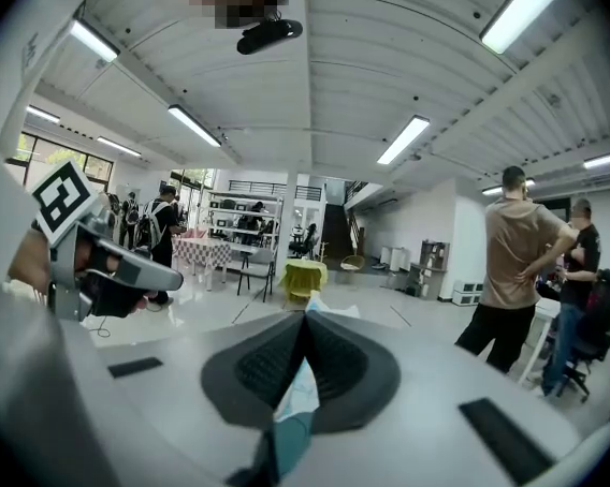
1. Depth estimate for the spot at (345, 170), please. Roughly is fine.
376 centimetres
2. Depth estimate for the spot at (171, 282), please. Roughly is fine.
15 centimetres
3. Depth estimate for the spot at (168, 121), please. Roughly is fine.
202 centimetres
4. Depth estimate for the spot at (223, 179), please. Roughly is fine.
499 centimetres
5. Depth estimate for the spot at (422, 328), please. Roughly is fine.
194 centimetres
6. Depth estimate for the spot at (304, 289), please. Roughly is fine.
246 centimetres
